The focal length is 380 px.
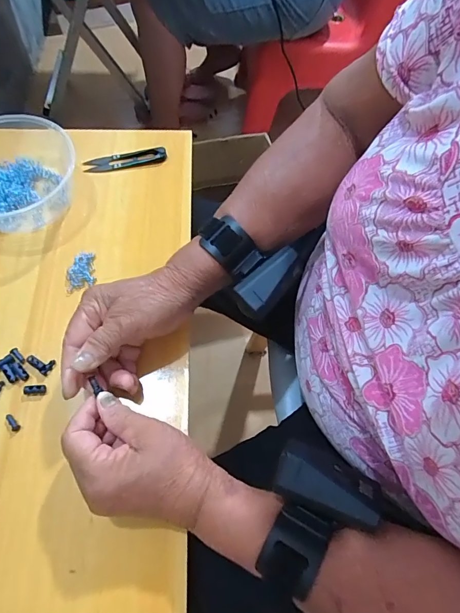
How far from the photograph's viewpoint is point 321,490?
0.243 metres

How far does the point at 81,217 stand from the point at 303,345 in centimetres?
29.4

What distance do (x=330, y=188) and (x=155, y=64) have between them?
37.07 inches

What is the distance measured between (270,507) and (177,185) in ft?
1.200

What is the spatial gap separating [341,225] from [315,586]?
235 millimetres

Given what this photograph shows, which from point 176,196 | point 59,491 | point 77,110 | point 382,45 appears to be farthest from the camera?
point 77,110

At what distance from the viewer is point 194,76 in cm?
134.9

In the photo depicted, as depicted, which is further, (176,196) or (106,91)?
(106,91)

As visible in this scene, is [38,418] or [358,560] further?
[38,418]

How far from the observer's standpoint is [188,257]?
33.4 cm

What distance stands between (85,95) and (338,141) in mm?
1182

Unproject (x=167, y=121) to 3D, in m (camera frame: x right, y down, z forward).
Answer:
(-0.198, -0.584, 1.204)

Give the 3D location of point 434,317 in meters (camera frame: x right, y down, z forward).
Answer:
(0.118, 0.007, 0.219)

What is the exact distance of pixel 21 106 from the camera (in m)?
1.213

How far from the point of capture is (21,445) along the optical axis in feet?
1.079

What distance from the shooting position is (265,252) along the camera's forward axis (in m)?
0.355

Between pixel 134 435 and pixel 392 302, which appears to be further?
pixel 134 435

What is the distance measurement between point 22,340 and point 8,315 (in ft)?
0.115

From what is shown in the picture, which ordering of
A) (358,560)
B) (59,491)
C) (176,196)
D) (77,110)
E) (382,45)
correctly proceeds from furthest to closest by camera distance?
(77,110)
(176,196)
(59,491)
(382,45)
(358,560)

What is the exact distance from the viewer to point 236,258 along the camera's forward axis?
13.26 inches

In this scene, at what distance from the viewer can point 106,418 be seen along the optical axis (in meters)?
0.295

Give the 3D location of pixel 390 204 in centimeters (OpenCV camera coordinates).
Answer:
(9.5, -6.1, 22.7)

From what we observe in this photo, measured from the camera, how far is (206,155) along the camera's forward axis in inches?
35.11
